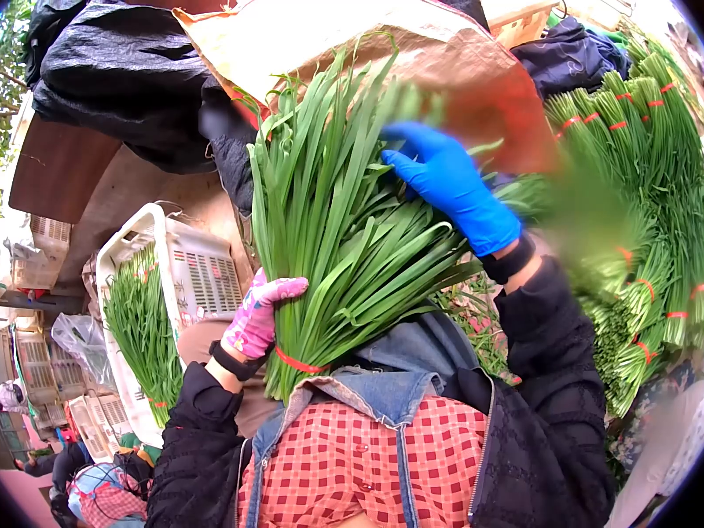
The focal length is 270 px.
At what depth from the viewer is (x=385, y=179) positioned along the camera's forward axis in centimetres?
30.4

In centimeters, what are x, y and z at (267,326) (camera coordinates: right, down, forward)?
(-10.0, 7.5, 30.3)

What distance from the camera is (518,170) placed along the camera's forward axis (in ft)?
1.728

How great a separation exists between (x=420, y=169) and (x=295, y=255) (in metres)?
0.157

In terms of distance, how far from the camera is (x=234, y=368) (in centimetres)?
29.8

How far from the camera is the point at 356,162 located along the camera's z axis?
25.4 cm

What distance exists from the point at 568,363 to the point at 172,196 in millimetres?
1283

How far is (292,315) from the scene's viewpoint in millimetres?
302

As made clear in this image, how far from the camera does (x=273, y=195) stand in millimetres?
251

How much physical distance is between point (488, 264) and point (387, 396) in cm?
16.6

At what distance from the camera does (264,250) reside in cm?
29.6

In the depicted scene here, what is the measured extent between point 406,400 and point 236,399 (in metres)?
0.215

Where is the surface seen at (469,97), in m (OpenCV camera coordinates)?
(0.205, -0.282, 0.367)

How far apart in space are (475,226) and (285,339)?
24.4cm

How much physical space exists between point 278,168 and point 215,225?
0.776 m

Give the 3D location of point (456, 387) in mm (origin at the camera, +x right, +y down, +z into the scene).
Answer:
(129, 153, 290)

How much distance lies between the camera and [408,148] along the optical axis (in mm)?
275

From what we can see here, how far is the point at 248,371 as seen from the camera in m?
0.307
